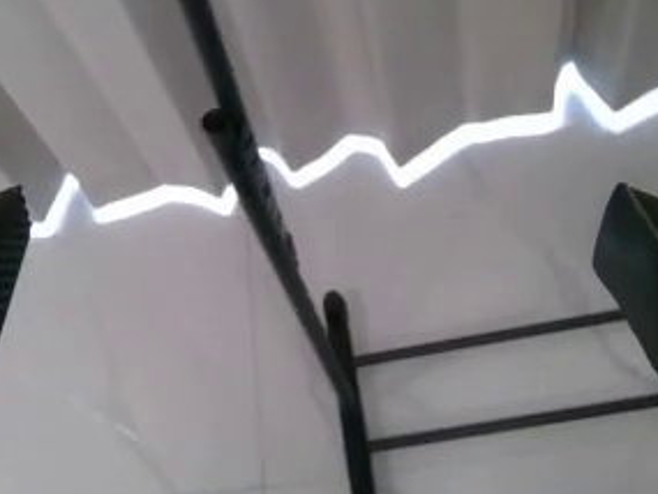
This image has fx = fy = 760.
Relative to the camera, the point at 315,1 sits at a depth of 1.12m.
Along the camera's viewing axis, the point at 453,340 is 1.21m out.
The picture puts the point at 400,121 at a depth of 1.32m.
The point at 206,236 has a depth from the camera of 1.36m.
Looking through the camera, the point at 63,458 is about 1.19m away.
The actual distance between the point at 91,181 and the point at 63,458 is close to 0.50m.
